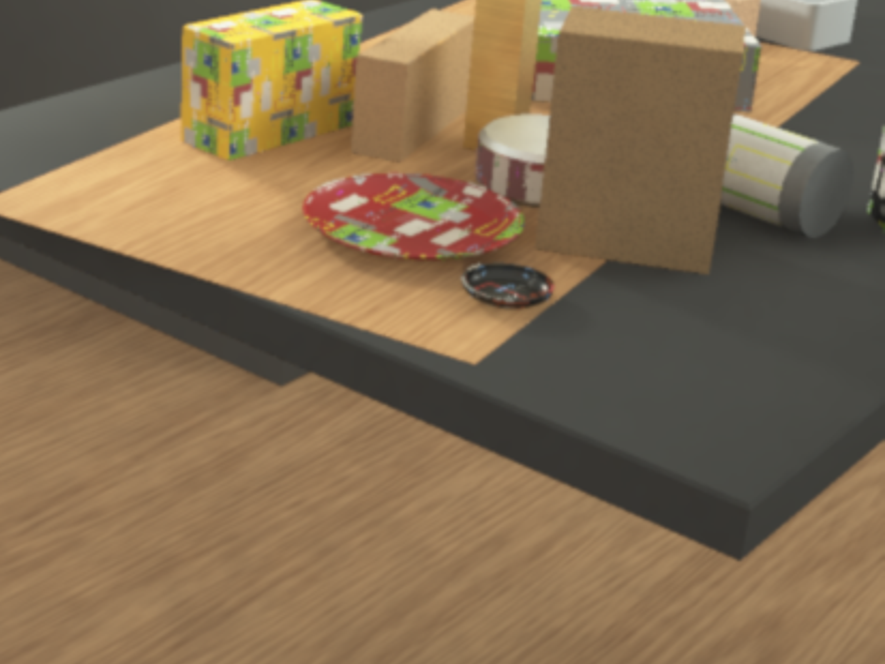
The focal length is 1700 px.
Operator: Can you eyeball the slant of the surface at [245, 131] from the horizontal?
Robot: 90°
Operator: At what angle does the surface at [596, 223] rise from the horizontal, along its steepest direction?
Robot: 90°
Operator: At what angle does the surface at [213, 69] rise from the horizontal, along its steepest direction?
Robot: 90°
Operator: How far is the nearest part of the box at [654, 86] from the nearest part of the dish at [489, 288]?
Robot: 1.8 inches
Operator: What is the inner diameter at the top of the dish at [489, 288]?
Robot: 1.8 inches
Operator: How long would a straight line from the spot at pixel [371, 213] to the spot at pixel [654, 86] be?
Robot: 7.4 inches
